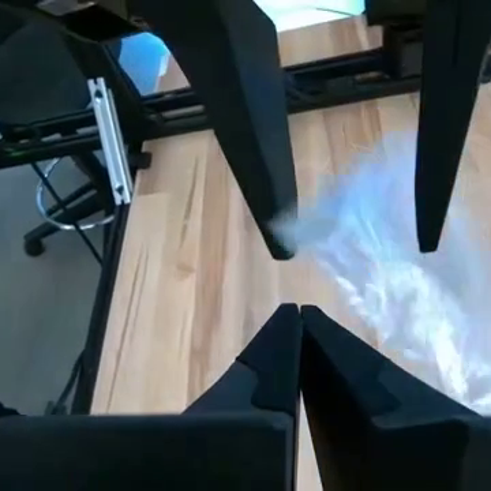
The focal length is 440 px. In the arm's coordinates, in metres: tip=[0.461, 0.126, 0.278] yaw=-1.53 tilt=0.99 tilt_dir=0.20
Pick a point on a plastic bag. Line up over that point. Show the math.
Plastic bag: at (431, 300)
Spot straight below the gripper: (360, 478)
Error right in the image ≈ 0.082 m
Error up in the image ≈ 0.142 m
Image right, in the arm's axes = (cos(yaw), sin(yaw)) = (cos(-1.53), sin(-1.53)) = (0.041, -0.999)
Image up, in the arm's axes = (-sin(yaw), cos(yaw)) = (0.999, 0.041)
Move = error right × image right + error up × image up = 0.082 × (0.041, -0.999) + 0.142 × (0.999, 0.041) = (0.145, -0.076) m
Goal = tip + move = (0.461, 0.126) + (0.145, -0.076) = (0.606, 0.050) m
Length of the move = √(0.145² + (-0.076)²) = 0.164 m
Already lined up (within 0.02 m)? 0.164 ≥ 0.02, so no
